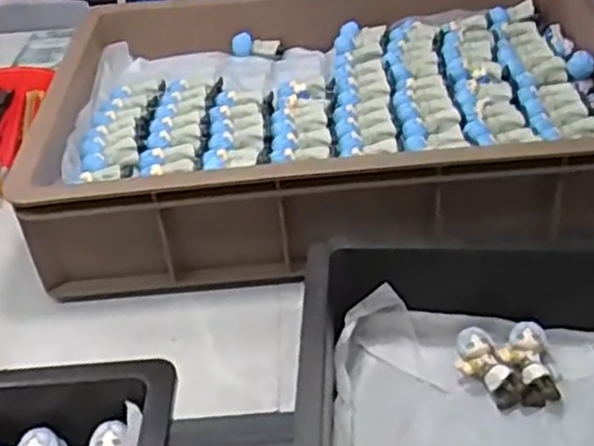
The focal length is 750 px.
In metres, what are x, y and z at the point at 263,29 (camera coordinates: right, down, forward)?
(-0.039, -0.227, 0.872)

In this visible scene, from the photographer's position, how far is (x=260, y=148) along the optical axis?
68.8cm

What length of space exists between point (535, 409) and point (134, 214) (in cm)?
34.1

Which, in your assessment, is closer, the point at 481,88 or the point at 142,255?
the point at 142,255

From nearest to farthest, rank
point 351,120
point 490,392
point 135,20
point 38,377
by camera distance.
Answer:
1. point 38,377
2. point 490,392
3. point 351,120
4. point 135,20

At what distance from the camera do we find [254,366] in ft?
1.970

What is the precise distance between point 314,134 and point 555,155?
223 millimetres

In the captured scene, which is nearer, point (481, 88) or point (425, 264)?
point (425, 264)

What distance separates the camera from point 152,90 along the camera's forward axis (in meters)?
0.791

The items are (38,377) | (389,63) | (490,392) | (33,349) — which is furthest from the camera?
(389,63)

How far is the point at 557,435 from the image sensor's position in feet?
1.685

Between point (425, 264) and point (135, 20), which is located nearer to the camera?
point (425, 264)

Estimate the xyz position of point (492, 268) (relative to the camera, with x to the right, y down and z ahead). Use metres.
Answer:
(0.171, 0.040, 0.656)

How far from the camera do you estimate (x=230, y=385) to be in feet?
1.927

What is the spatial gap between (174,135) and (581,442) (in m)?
0.445

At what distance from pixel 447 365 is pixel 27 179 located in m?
0.368

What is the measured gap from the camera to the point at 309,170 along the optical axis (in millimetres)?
638

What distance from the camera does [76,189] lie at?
0.603 metres

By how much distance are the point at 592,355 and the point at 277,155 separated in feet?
1.030

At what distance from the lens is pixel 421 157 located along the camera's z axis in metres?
0.646

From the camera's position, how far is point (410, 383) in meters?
0.560

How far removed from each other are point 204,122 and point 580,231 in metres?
0.364

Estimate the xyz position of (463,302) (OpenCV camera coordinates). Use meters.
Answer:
(0.134, 0.064, 0.602)
